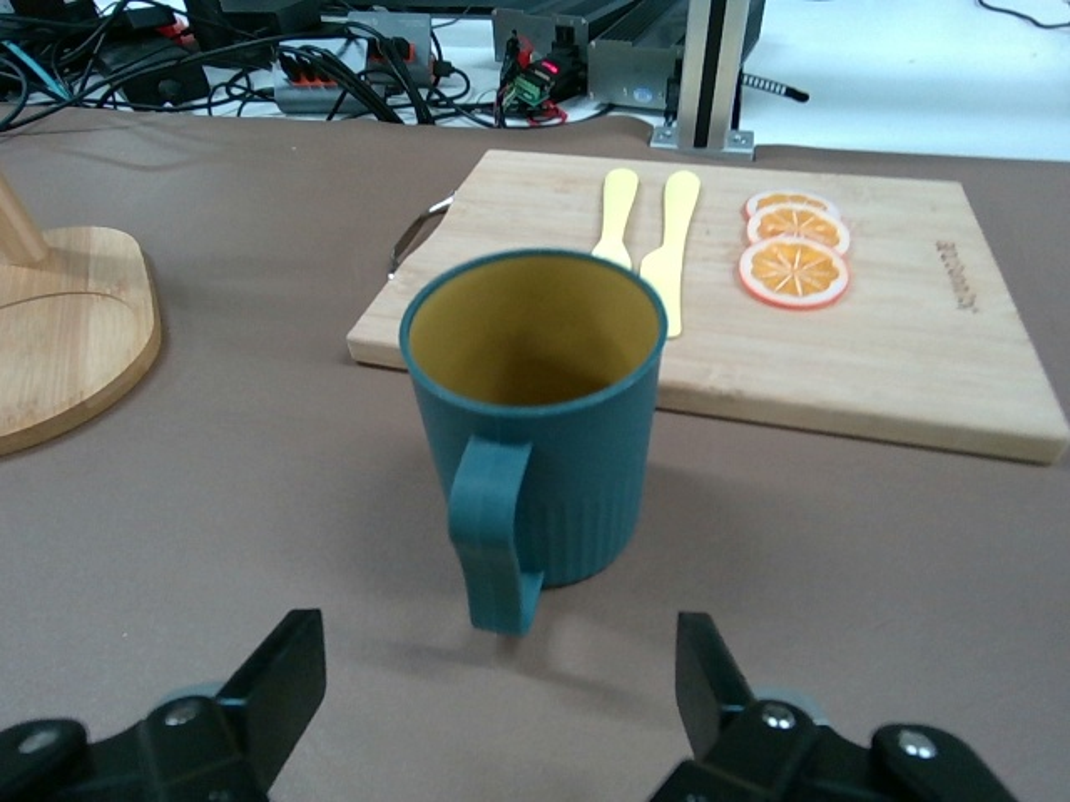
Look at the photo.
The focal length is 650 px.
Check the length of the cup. 4.7 inches
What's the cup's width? 2.8 inches
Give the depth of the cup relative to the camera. 9.8 inches
